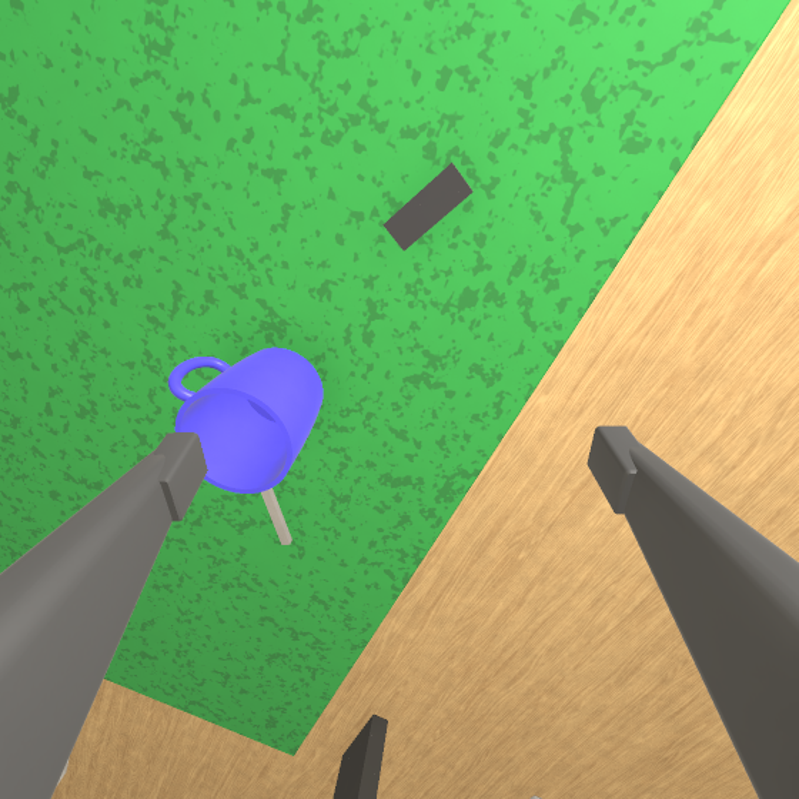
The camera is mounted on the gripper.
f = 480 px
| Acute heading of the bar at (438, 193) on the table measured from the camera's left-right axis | 40 deg |
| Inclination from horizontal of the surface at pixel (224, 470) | 90 deg |
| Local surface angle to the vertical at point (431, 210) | 90 deg |
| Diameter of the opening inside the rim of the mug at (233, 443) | 9 cm |
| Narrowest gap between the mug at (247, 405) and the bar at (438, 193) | 14 cm |
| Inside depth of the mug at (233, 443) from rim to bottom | 10 cm |
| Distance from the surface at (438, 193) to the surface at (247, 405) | 27 cm |
